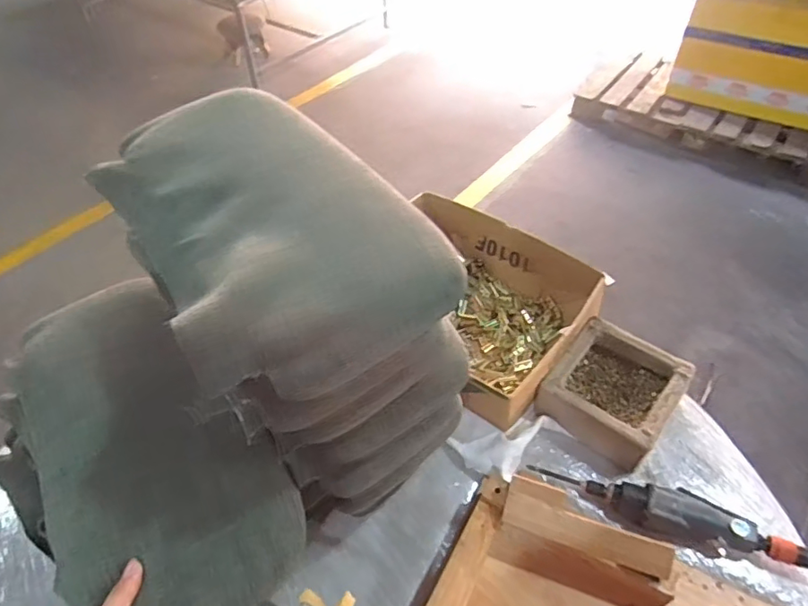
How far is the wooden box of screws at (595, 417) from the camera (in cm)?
80.1
